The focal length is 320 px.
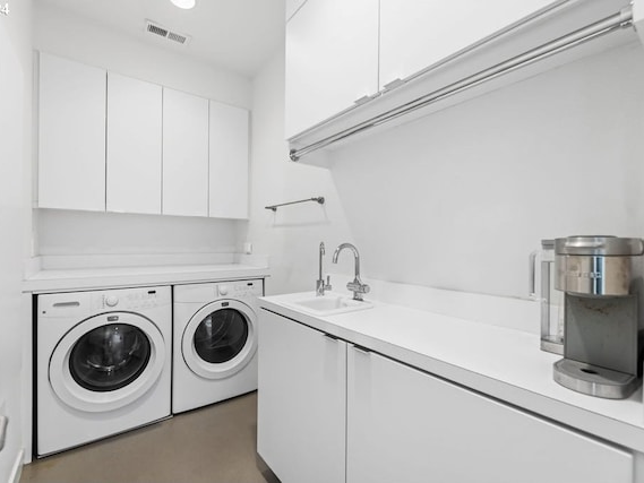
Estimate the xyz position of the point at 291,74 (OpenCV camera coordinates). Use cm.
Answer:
(-17, -95, 180)

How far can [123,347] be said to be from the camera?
209 centimetres

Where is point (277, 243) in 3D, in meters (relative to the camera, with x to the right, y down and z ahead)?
(-0.37, 0.02, 2.63)

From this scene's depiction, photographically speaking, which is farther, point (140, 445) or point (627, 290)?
point (140, 445)

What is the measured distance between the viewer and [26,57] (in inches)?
75.3

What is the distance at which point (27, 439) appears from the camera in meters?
1.73

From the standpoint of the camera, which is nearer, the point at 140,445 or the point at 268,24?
the point at 140,445

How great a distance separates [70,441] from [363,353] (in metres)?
1.94

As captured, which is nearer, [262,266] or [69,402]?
[69,402]

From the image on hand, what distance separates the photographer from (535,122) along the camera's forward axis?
1.12 metres

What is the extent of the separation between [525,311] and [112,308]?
218cm

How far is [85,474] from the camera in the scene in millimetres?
1668

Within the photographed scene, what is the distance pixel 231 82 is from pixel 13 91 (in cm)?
211

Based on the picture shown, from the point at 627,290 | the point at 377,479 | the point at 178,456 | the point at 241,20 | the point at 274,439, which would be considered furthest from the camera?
the point at 241,20

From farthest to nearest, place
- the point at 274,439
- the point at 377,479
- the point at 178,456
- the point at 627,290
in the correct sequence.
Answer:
the point at 178,456
the point at 274,439
the point at 377,479
the point at 627,290

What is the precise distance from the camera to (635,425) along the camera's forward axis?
0.56 m

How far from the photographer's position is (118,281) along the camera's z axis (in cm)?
198

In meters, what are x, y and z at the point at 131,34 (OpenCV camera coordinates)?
(-1.51, -1.64, 2.50)

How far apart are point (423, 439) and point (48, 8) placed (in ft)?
11.2

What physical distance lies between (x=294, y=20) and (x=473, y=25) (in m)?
1.16

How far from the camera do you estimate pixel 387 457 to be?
3.24ft

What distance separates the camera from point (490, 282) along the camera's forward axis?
1251 mm

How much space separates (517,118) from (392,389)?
105cm
